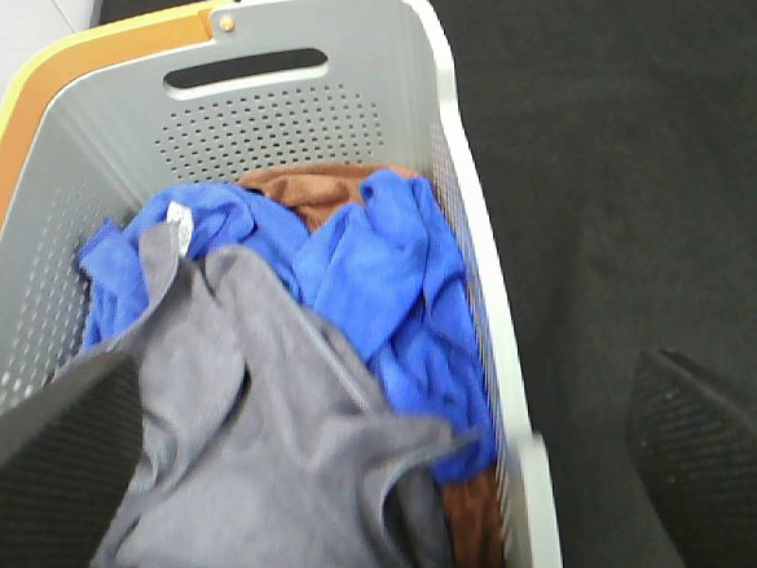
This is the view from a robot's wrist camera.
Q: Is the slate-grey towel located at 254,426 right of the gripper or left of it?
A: Easy: left.
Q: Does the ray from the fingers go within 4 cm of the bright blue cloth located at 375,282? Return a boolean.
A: False
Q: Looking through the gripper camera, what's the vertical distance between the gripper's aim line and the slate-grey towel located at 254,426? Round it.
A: 15 cm down in the tool frame.
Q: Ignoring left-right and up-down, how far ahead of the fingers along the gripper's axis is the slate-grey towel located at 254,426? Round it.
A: Something like 19 cm.
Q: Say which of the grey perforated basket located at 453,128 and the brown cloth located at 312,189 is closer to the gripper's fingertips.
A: The grey perforated basket is the closer one.
